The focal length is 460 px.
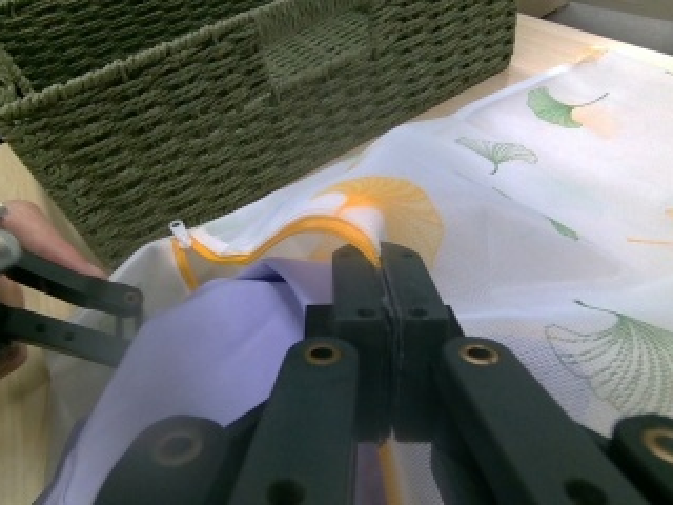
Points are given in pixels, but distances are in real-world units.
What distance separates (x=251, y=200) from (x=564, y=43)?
32.7cm

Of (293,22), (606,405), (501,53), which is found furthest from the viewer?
(501,53)

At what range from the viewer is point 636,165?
30.0 centimetres

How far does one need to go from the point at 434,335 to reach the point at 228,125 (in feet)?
0.821

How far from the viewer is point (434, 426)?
78 millimetres

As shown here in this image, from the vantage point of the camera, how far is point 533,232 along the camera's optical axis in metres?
0.257

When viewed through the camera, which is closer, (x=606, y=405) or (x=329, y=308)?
(x=329, y=308)

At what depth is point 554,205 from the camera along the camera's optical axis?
288mm

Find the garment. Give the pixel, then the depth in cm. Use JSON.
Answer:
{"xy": [200, 369], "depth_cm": 11.4}

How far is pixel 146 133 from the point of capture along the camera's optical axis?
268mm

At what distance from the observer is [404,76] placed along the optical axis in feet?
1.149

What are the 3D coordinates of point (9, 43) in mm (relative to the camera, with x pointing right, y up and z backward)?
(-294, 188, -405)

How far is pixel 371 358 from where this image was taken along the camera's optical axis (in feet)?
0.263

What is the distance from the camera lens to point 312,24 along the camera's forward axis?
288mm

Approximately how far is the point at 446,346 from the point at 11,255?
11.1cm

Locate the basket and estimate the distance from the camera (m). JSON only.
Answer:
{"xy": [200, 85], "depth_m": 0.271}

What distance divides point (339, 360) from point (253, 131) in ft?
0.857

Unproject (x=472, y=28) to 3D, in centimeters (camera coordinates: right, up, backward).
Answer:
(10.7, 17.7, -36.1)

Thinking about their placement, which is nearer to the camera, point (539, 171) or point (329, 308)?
point (329, 308)
